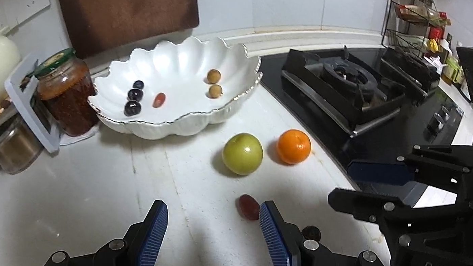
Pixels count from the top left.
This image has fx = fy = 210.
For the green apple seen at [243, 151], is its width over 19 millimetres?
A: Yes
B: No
A
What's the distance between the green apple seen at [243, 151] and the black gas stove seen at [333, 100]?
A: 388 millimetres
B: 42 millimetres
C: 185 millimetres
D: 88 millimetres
C
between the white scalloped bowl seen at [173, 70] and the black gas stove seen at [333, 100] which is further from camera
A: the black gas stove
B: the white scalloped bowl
B
